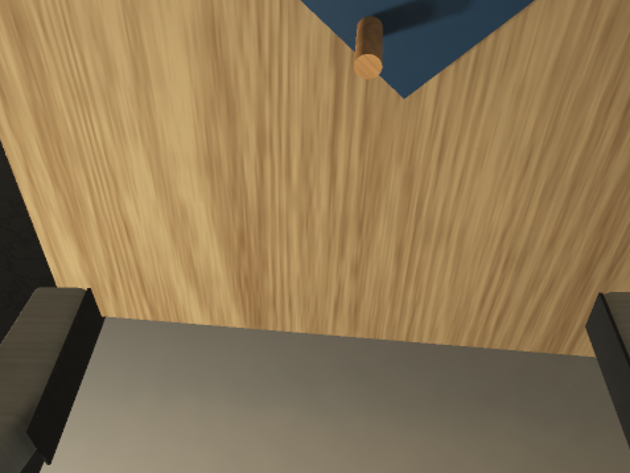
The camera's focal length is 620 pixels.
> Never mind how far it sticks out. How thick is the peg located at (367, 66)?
1.5 cm
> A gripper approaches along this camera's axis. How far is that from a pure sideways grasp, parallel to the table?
44 deg
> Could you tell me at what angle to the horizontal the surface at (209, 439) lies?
90 deg
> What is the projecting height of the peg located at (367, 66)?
4.5 cm
